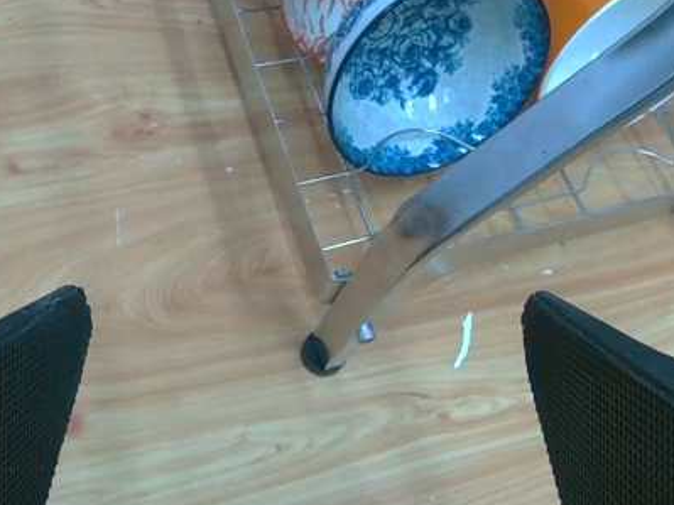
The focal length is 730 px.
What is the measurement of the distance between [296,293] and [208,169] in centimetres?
8.7

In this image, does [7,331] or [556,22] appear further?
[556,22]

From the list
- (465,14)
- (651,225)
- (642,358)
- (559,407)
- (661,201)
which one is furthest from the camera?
(651,225)

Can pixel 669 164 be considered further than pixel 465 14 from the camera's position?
Yes

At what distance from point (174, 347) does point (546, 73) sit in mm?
233

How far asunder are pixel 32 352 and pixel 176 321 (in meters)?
0.250

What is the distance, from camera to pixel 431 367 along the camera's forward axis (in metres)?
0.390

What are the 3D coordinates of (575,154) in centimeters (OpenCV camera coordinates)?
(7.1, -2.9, 22.0)

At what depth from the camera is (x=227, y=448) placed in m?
0.348

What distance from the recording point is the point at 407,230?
0.857 feet

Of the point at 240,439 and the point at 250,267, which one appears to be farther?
the point at 250,267

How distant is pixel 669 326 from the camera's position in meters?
0.436

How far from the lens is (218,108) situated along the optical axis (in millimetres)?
428

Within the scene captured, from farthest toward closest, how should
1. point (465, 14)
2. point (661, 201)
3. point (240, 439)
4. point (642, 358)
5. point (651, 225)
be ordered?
1. point (651, 225)
2. point (661, 201)
3. point (465, 14)
4. point (240, 439)
5. point (642, 358)

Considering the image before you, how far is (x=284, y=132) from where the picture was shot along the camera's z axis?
43.1 centimetres

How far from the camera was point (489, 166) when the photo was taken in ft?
0.770

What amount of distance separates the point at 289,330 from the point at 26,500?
26.2 centimetres

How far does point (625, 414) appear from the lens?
0.344 feet

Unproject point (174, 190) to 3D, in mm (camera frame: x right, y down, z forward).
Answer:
(-90, -35, 398)

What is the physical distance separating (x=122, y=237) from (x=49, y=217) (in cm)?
3.9

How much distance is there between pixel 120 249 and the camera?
37.7 cm

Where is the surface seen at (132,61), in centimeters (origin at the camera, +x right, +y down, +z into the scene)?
(-12.3, -11.5, 42.7)

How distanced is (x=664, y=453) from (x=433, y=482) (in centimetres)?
28.4
